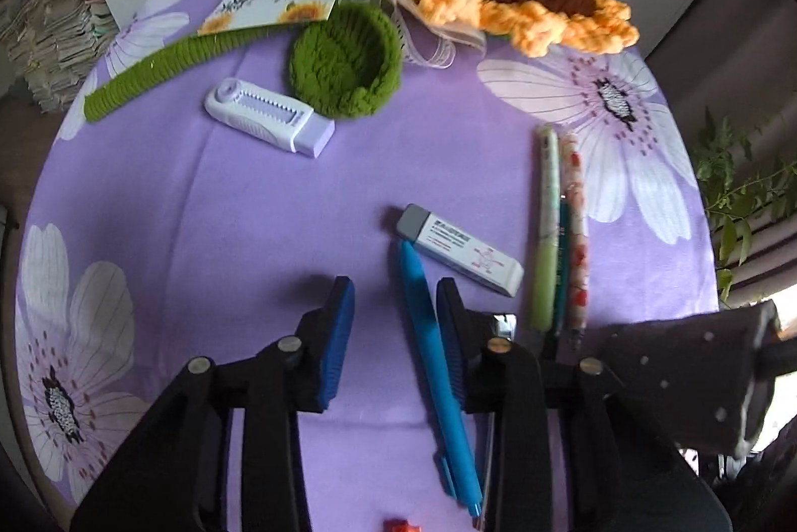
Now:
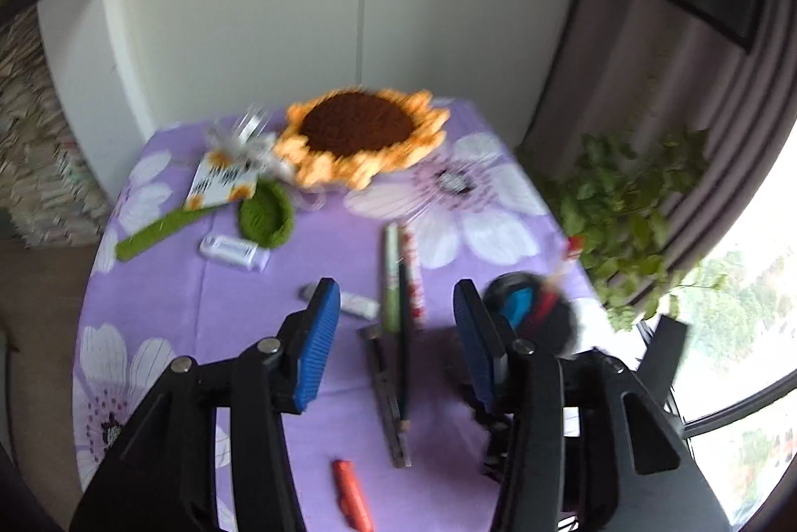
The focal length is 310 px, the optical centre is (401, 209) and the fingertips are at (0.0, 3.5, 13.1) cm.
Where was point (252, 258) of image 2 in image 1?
[301, 132]
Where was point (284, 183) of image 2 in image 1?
[393, 8]
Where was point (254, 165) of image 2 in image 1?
out of view
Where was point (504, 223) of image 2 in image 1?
[667, 183]
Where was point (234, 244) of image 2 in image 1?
[271, 101]
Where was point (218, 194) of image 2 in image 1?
[261, 12]
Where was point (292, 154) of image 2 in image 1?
out of view
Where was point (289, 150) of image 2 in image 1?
out of view
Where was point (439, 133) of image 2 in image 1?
[631, 28]
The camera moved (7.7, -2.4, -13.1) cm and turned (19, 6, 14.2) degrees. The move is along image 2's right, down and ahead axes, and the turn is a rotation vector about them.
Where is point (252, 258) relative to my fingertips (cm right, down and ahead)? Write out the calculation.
In image 1: (301, 132)
Lens distortion: too large to triangulate
Depth by eye ≈ 26.7 cm
Right of the camera ≈ -14.1 cm
Down from the camera ≈ 4.7 cm
Offset = (right, down, depth) - fingertips = (-14.1, 4.7, 26.7) - (0.0, 3.5, 13.1) = (-14.1, 1.2, 13.6) cm
Would closing now pinch that exact spot? no
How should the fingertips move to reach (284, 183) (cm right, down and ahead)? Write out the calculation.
In image 1: (393, 8)
Lens distortion: large, but it has little effect on this depth
Corrected for the turn = (393, 8) rotated by (-19, -6, -14.2) degrees = (332, 140)
Disparity in x = 332 - 284 = 48 px
Pixels from centre = 332 - 401 = -69 px
Depth = (focal length · move right - pixels from centre · move ahead) / disparity = (310 · 7.7 - (-69) · (-13.1)) / 48 = (2387 - 903.9) / 48 = 1483.1 / 48 = 30.9 cm
Right of the camera ≈ -12.4 cm
Down from the camera ≈ -2.7 cm
Offset = (right, down, depth) - fingertips = (-12.4, -2.7, 30.9) - (0.0, 3.5, 13.1) = (-12.4, -6.2, 17.8) cm
Would closing now pinch that exact spot? no
